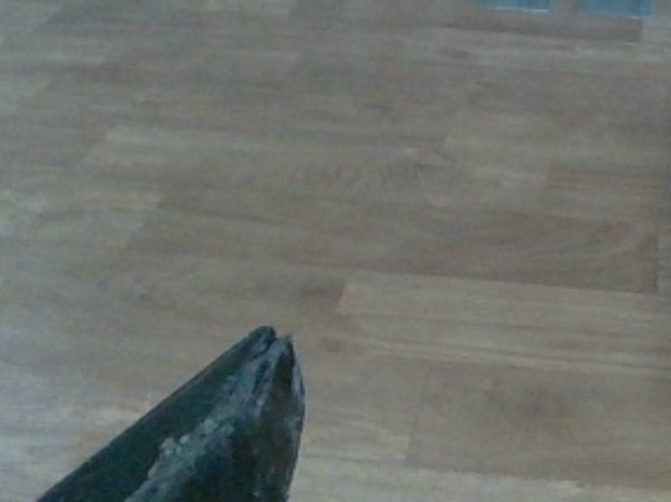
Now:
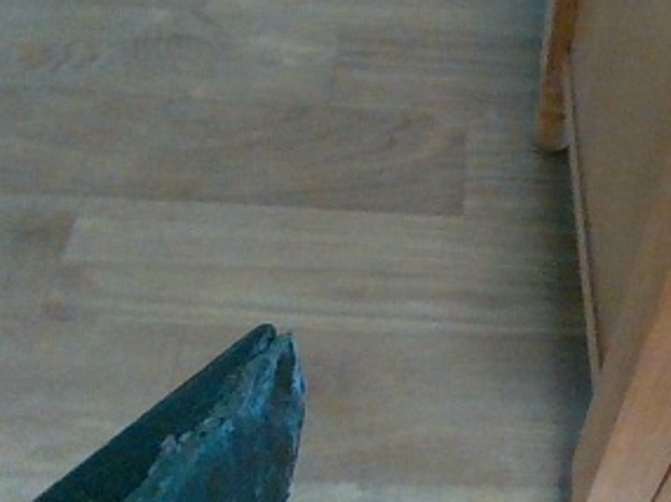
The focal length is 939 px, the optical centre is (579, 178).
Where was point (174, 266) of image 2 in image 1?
[422, 320]
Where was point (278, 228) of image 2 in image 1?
[504, 297]
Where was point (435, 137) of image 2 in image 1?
[631, 239]
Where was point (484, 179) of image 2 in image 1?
out of view
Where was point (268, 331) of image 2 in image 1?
on the gripper
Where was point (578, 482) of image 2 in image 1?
out of view
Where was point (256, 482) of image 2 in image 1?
on the gripper
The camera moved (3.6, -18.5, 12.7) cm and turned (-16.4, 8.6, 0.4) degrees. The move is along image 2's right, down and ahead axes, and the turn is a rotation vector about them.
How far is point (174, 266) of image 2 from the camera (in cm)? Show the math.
Match in image 1: (422, 320)
Lens distortion: small
With the camera's turn undone = (422, 320) rotated by (16.4, -8.6, -0.4) degrees = (272, 51)
Shift in y = 51 - 266 = -215 px
Pixels from centre = 51 - 178 = -127 px
Depth = (focal length · move down - pixels from centre · move ahead) / shift = (939 · (-18.5) - (-127) · 12.7) / (-215) = (-17371.5 - (-1612.9)) / (-215) = -15758.6 / (-215) = 73.3 cm
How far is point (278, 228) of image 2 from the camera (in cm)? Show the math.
Match in image 1: (504, 297)
Lens distortion: small
With the camera's turn undone = (504, 297) rotated by (16.4, -8.6, -0.4) degrees = (358, 26)
Shift in y = 26 - 228 = -202 px
Pixels from centre = 26 - 178 = -152 px
Depth = (focal length · move down - pixels from centre · move ahead) / shift = (939 · (-18.5) - (-152) · 12.7) / (-202) = (-17371.5 - (-1930.4)) / (-202) = -15441.1 / (-202) = 76.4 cm
